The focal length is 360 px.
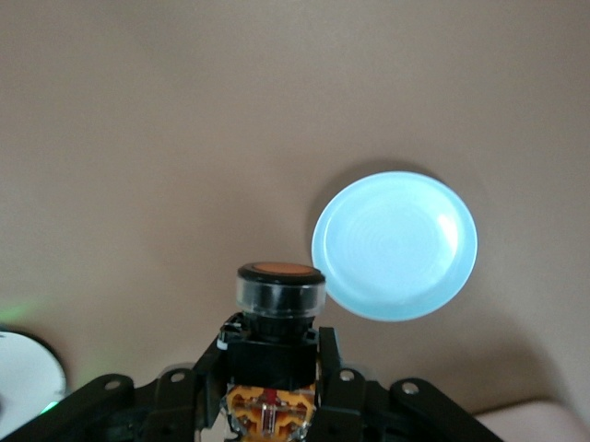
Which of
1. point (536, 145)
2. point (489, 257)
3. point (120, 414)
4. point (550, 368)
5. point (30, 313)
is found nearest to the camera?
point (120, 414)

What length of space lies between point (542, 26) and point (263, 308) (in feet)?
1.26

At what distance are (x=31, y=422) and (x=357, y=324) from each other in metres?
0.41

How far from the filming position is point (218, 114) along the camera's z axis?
402mm

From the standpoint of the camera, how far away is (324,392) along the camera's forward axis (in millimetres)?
116

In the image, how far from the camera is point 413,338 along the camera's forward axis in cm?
46.8

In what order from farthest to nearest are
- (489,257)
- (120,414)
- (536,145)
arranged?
(489,257), (536,145), (120,414)

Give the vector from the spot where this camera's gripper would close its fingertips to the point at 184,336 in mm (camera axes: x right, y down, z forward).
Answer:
(-153, 99, 350)

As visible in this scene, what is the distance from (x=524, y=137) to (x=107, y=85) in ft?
1.51

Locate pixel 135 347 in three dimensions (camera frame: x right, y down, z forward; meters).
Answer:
(-0.243, 0.184, 0.533)

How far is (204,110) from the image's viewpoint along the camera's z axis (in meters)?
0.40

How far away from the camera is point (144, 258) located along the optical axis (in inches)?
18.82

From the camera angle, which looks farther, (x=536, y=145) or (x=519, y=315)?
(x=519, y=315)

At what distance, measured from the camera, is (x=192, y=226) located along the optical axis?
1.486 feet

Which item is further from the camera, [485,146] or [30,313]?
[30,313]

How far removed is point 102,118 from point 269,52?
21.4 cm

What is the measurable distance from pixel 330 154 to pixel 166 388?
32.7 cm

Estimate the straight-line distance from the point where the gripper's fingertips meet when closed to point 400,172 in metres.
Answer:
0.28

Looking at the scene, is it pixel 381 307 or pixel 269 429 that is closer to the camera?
pixel 269 429

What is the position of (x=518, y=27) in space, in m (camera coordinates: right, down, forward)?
(0.211, -0.189, 0.339)

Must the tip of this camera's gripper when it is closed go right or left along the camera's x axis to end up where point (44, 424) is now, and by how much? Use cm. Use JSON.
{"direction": "left", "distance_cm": 5.6}

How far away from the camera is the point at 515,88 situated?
0.36 meters

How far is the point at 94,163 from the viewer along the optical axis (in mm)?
441

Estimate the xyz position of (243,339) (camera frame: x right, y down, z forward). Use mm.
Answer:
(-20, 43, 135)

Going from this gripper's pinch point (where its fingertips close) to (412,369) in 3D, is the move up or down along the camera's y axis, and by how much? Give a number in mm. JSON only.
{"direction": "down", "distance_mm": 135}

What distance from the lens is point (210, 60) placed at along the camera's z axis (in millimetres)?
383

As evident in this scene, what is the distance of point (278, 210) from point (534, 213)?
11.35 inches
